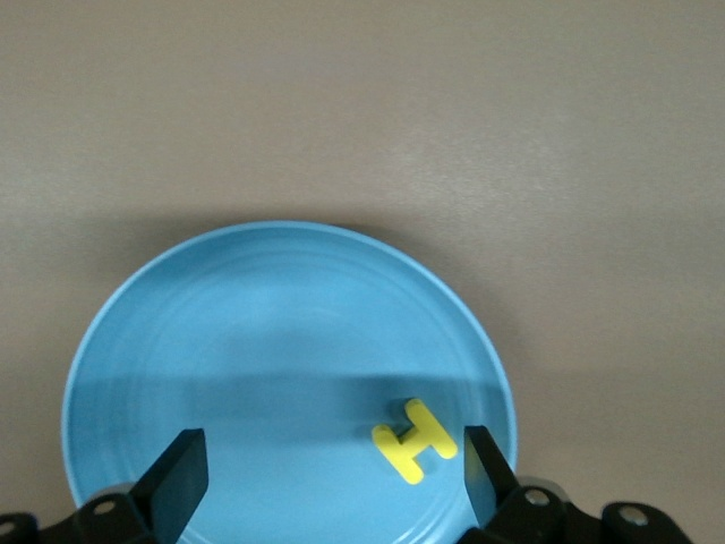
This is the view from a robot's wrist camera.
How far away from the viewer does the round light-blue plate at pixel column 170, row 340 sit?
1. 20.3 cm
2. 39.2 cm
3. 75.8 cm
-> 1
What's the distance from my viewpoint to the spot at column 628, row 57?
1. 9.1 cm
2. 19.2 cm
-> 2
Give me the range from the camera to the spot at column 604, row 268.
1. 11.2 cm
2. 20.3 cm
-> 2
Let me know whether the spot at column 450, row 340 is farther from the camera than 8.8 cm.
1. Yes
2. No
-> 1
